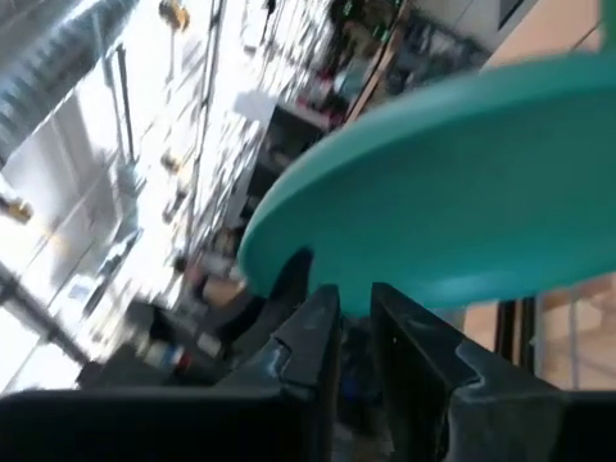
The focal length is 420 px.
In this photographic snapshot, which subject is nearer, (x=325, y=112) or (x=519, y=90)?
(x=519, y=90)

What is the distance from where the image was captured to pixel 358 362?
8.167 feet

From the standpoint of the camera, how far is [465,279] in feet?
0.929

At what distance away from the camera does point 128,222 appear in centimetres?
510.0

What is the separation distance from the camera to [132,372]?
0.201m

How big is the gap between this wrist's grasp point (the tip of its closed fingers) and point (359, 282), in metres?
0.180

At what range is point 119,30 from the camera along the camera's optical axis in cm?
310.7

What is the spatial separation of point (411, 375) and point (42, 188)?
4285 millimetres

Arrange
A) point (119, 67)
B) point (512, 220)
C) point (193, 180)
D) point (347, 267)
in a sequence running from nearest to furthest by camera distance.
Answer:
point (512, 220), point (347, 267), point (119, 67), point (193, 180)

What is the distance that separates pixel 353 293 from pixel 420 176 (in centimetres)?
12.2

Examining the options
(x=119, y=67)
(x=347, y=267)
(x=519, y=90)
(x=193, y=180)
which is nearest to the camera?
(x=519, y=90)

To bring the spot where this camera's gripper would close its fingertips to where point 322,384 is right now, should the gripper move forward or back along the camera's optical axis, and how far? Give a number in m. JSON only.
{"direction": "back", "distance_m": 0.048}

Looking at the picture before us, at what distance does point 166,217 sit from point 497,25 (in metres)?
4.164

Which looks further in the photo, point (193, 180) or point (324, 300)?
point (193, 180)

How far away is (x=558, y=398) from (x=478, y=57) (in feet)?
12.629

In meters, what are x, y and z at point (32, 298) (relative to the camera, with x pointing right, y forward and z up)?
(-1.879, 2.886, -0.460)

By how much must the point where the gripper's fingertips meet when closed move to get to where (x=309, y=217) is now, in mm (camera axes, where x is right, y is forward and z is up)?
(-12, 106, 24)

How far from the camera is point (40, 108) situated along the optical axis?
8.425 ft

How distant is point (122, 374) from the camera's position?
0.199m

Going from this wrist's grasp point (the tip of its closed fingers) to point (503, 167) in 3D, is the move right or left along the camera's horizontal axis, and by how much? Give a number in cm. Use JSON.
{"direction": "right", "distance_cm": 7.4}

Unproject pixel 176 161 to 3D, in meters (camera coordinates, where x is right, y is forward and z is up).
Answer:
(-1.637, 5.237, 0.877)

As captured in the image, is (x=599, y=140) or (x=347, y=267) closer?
(x=599, y=140)

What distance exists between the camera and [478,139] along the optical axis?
16.5 cm

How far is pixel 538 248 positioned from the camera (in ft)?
0.811

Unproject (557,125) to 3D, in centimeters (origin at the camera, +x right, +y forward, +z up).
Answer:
(9.6, 15.6, 4.1)

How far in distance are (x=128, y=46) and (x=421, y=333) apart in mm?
4350

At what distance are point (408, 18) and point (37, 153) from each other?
3.163 m
